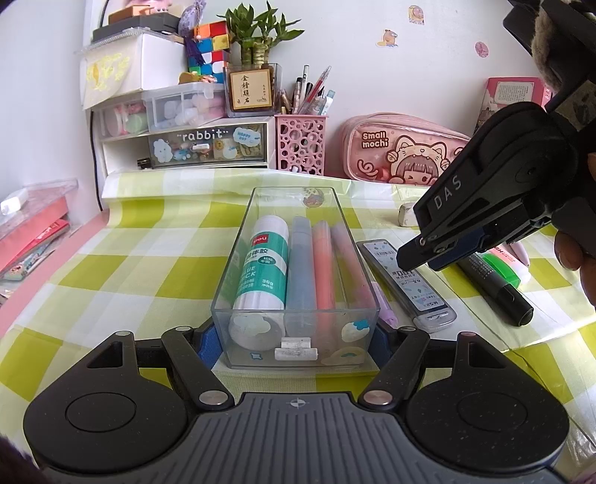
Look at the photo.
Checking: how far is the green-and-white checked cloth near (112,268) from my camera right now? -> ~0.205 m.
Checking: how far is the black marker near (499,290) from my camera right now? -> ~0.163 m.
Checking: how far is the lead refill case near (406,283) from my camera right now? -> ~0.183 m.
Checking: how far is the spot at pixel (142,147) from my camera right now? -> ~0.318 m.
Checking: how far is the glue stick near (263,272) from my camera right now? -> ~0.148 m.
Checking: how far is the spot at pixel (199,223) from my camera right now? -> ~0.280 m.
